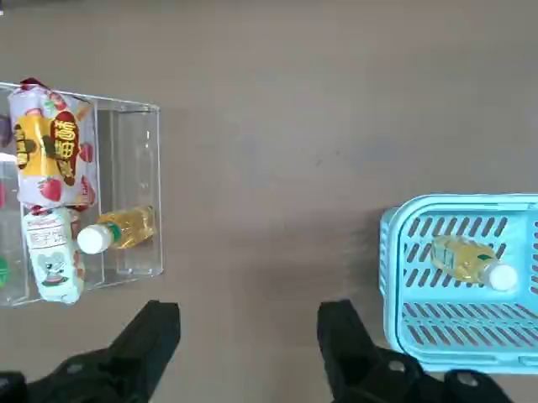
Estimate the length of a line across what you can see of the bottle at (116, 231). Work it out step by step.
True span: about 6.2 cm
Edges: (113, 211), (119, 248)
Apparent span = sqrt((119 - 113)^2 + (248 - 211)^2) = 37 px
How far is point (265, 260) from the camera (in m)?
0.611
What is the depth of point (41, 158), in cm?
43.5
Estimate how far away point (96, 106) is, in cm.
54.5
